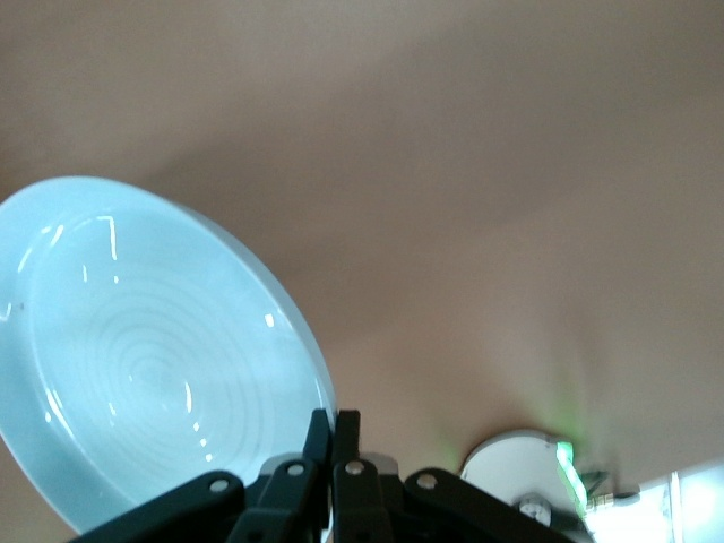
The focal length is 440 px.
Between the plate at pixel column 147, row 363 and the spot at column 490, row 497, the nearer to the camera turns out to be the spot at column 490, row 497.
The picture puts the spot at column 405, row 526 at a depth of 10.7 cm.
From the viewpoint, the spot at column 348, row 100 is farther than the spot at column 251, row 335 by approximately 22.4 cm.
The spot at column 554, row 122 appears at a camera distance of 42.1 cm.
